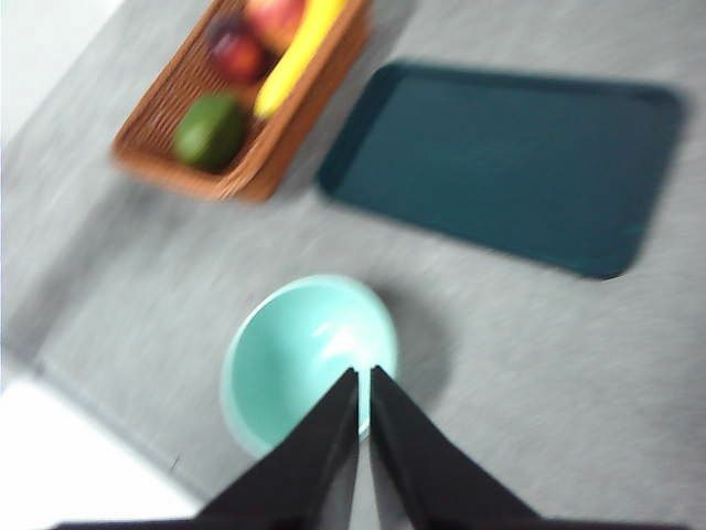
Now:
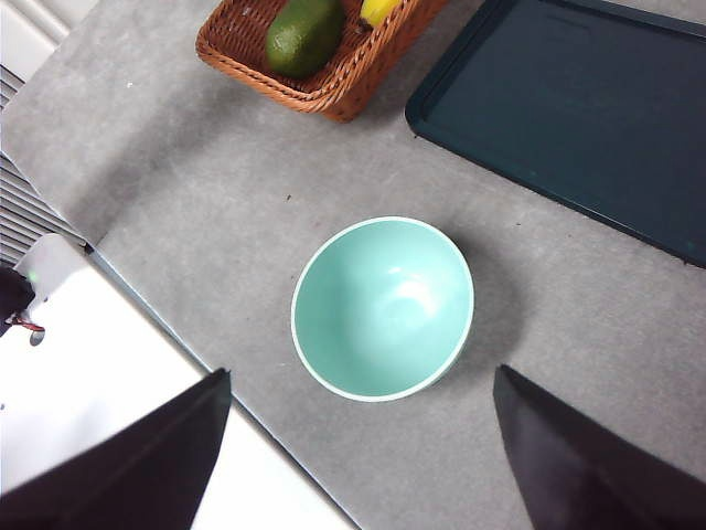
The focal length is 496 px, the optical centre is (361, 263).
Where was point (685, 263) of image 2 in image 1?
[582, 276]
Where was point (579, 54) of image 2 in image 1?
[459, 112]
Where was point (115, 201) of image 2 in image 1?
[48, 312]
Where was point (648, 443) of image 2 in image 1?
[578, 453]
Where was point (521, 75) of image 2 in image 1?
[412, 137]
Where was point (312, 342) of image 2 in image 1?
[249, 415]
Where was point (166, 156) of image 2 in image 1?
[95, 259]
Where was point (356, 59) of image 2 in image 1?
[258, 145]
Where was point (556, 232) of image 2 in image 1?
[464, 269]
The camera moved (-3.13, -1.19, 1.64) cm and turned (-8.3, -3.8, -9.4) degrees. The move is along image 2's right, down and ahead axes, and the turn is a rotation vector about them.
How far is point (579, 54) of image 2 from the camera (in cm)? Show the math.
Match in image 1: (459, 112)
Lens distortion: small
With the camera's turn undone = (459, 112) rotated by (8.3, 3.8, 9.4) degrees = (531, 49)
Parallax in x = 531 - 579 = -48 px
Pixels from centre = 531 - 361 = 170 px
Depth = (focal length * move right - pixels from centre * move ahead) / parallax = (496 * (-3.13) - 170 * 1.64) / (-48) = (-1552.48 - 278.8) / (-48) = -1831.28 / (-48) = 38.2 cm
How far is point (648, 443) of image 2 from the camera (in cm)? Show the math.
Match in image 1: (578, 453)
Lens distortion: small
With the camera's turn undone = (578, 453) rotated by (8.3, 3.8, 9.4) degrees = (579, 413)
Parallax in x = 579 - 648 = -69 px
Pixels from centre = 579 - 361 = 218 px
Depth = (focal length * move right - pixels from centre * move ahead) / parallax = (496 * (-3.13) - 218 * 1.64) / (-69) = (-1552.48 - 357.52) / (-69) = -1910 / (-69) = 27.7 cm
